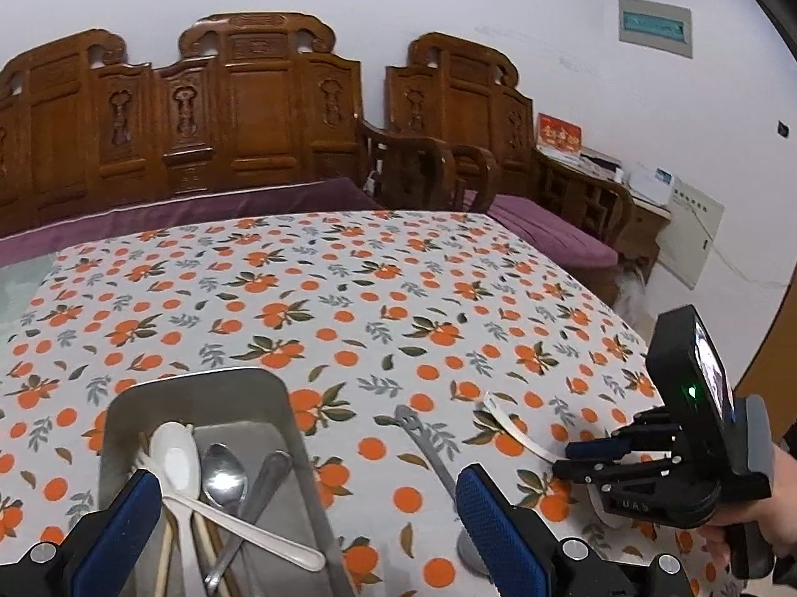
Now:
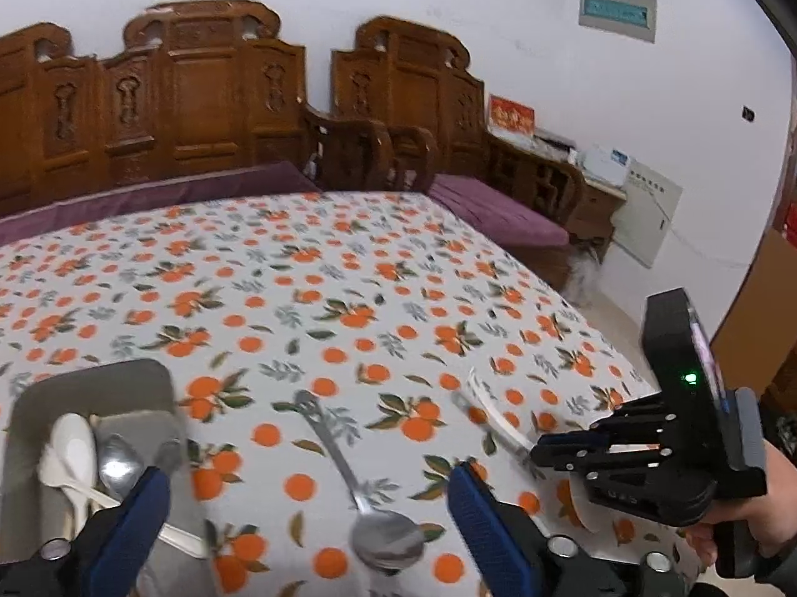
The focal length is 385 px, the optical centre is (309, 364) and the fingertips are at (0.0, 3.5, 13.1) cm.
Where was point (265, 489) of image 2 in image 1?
[373, 501]
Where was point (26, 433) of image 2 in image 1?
[116, 439]
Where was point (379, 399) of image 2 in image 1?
[473, 415]
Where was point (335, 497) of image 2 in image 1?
[441, 510]
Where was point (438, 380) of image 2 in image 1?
[523, 398]
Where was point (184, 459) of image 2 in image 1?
[289, 471]
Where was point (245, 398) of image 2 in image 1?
[347, 411]
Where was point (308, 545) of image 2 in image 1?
[418, 556]
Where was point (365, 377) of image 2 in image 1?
[459, 394]
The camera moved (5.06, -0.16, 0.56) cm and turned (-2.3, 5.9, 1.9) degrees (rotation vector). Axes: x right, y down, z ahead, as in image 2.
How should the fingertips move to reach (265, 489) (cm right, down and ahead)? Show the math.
Match in image 1: (373, 501)
Lens distortion: too large to triangulate
Estimated depth ≈ 24.7 cm
Right of the camera ≈ -2.9 cm
Down from the camera ≈ 8.3 cm
From the fingertips = (right, down, depth) - fingertips = (-2.9, 8.3, 24.7) - (0.0, 3.5, 13.1) = (-2.9, 4.8, 11.6) cm
Between the fingers? no
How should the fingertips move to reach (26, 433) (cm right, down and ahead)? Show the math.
Match in image 1: (116, 439)
Lens distortion: too large to triangulate
Estimated depth ≈ 21.7 cm
Right of the camera ≈ -20.2 cm
Down from the camera ≈ 4.9 cm
From the fingertips = (right, down, depth) - fingertips = (-20.2, 4.9, 21.7) - (0.0, 3.5, 13.1) = (-20.2, 1.4, 8.6) cm
Between the fingers? no
